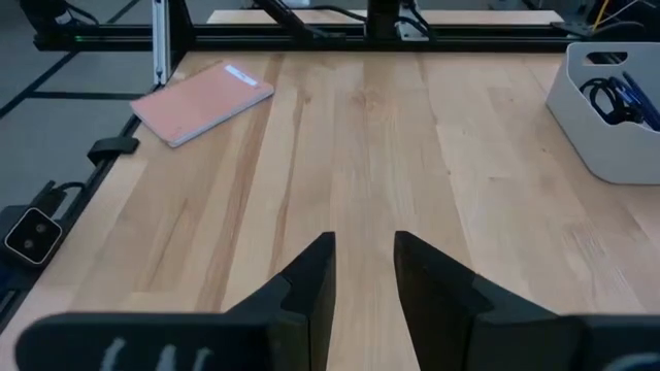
Prompt: How far must the jaws travel forward to reach the level of the grey-white bin near column 617, row 148?
Response: 249mm

Prompt: Is the tool tip left of the grey-white bin near column 617, row 148? Return a boolean.
Response: true

